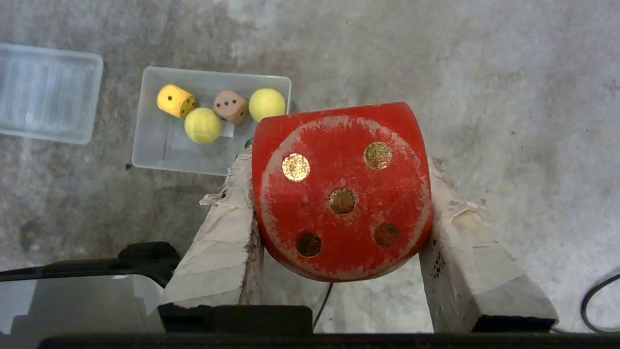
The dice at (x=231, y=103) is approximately 6 centimetres in width.
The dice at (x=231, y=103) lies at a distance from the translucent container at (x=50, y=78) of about 41 centimetres.
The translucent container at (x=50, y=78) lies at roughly 64 centimetres from the camera.
